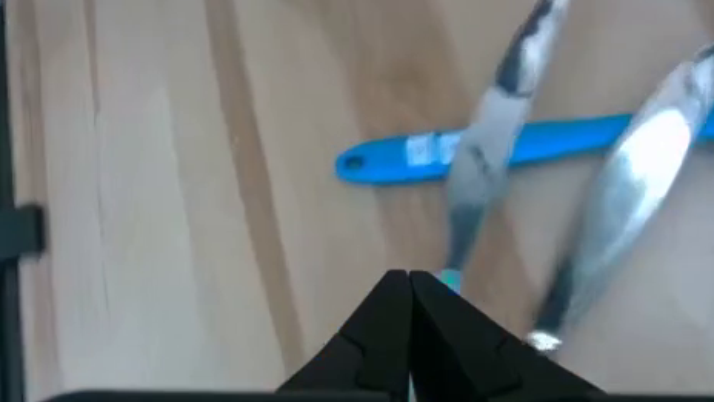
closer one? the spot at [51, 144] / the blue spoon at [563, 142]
The blue spoon at [563, 142].
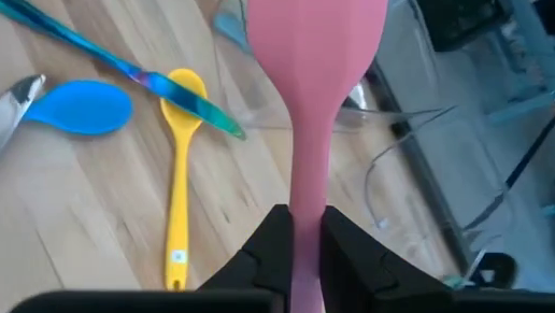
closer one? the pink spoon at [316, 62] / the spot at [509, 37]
The pink spoon at [316, 62].
